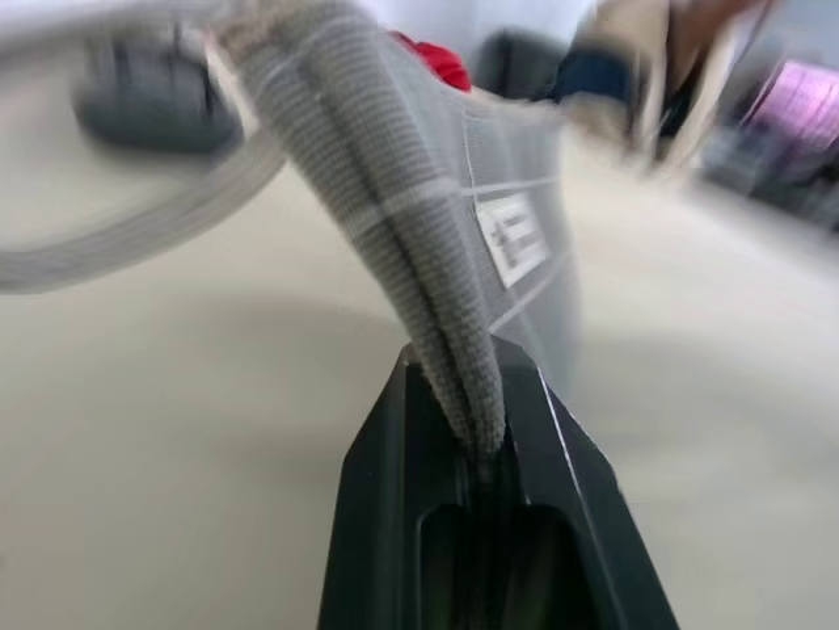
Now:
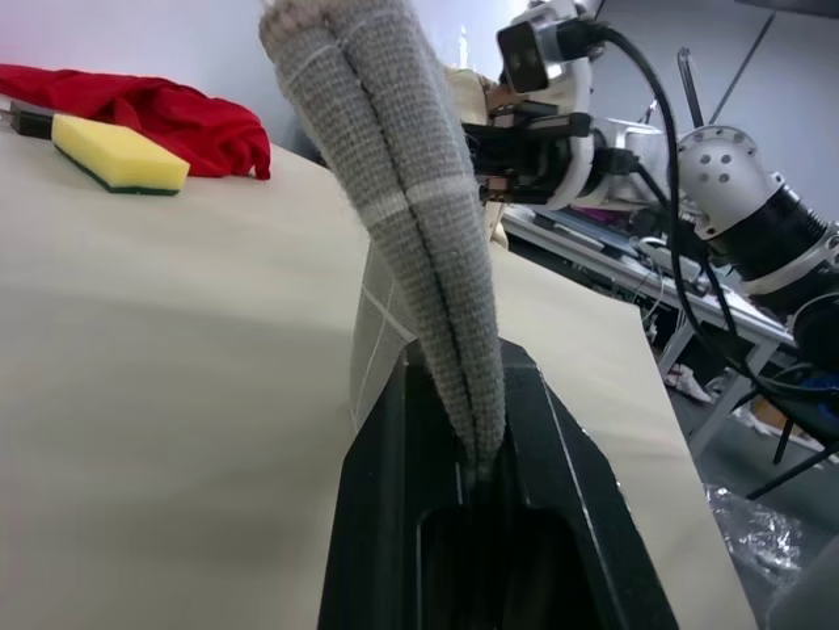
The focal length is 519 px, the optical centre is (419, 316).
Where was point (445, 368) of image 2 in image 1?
on the gripper
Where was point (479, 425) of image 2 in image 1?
on the gripper
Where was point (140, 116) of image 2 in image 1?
hidden
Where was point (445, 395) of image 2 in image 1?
on the gripper
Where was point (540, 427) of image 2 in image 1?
on the gripper
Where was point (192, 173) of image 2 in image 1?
hidden
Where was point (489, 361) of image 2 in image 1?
on the gripper
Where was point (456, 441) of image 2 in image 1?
on the gripper
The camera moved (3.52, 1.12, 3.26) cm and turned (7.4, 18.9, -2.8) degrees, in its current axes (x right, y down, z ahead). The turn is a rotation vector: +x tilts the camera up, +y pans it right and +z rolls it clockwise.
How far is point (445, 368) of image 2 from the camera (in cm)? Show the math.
Same point in image 1: it moves with the camera, so can't triangulate
Depth by eye ≈ 6.0 cm
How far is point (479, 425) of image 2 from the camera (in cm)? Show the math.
Same point in image 1: it moves with the camera, so can't triangulate
Depth by eye ≈ 6.2 cm
